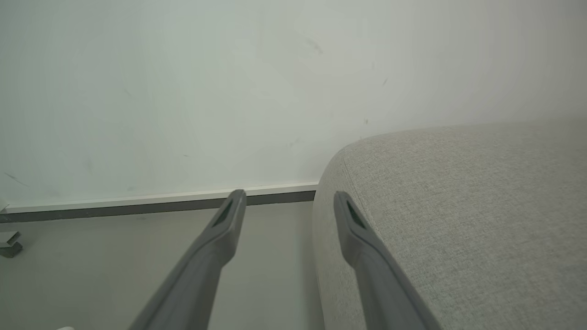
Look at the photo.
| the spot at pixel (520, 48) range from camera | 46.7 cm |
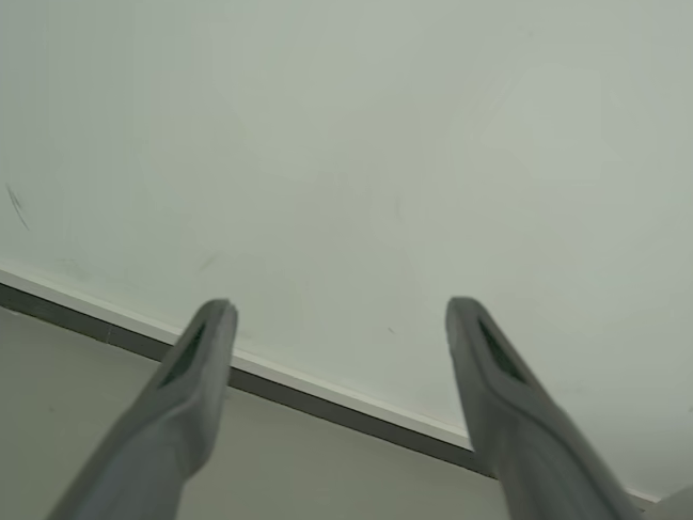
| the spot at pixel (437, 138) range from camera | 62.6 cm |
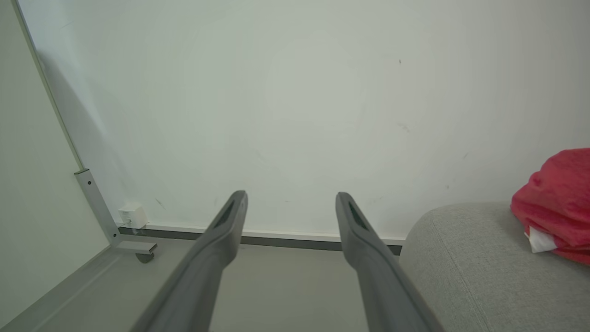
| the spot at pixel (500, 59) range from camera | 48.1 cm |
